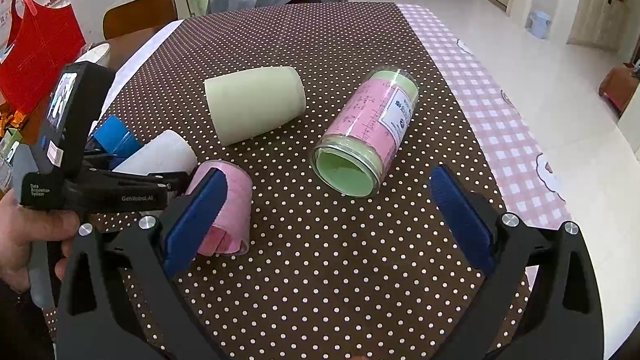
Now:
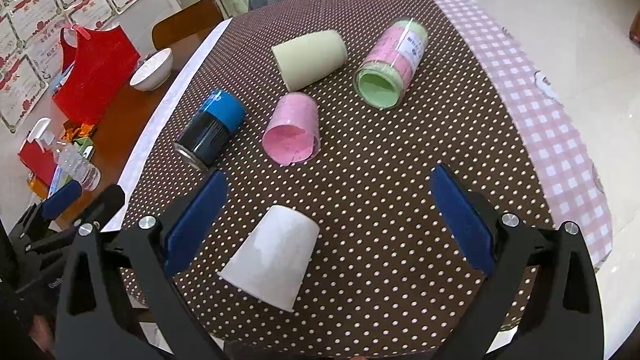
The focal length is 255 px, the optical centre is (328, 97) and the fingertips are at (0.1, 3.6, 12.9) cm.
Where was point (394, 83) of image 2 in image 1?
[371, 174]
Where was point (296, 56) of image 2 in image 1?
[237, 98]
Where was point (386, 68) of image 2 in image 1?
[363, 150]
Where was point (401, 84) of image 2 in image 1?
[378, 174]
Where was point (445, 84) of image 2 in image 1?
[433, 165]
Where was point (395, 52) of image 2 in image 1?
[379, 125]
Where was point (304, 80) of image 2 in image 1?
[242, 132]
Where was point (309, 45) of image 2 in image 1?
[257, 85]
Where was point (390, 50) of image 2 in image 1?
[371, 120]
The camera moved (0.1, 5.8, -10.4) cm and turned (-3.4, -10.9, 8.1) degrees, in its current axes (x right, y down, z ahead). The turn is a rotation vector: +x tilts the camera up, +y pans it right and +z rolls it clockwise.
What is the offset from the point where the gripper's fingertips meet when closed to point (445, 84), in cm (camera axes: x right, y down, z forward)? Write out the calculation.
Match in image 1: (433, 165)
Lens distortion: small
With the camera's turn undone = (433, 165) rotated by (3.4, 10.9, -8.1) degrees = (502, 135)
Disparity in x = 502 − 445 = 57 px
Pixels from centre = 502 − 328 = 174 px
Depth = (focal length × move right − pixels from centre × move ahead) ÷ disparity = (255 × 0.1 − 174 × (-10.4)) ÷ 57 = (25.5 − (-1809.6)) ÷ 57 = 1835.1 ÷ 57 = 32.2 cm
Right of the camera ≈ 16.0 cm
Down from the camera ≈ -1.8 cm
From the fingertips = (right, down, depth) − fingertips = (16.0, -1.8, 32.2) − (0.1, 3.6, 12.9) = (15.9, -5.4, 19.3) cm
Would the fingertips close on that exact spot? no
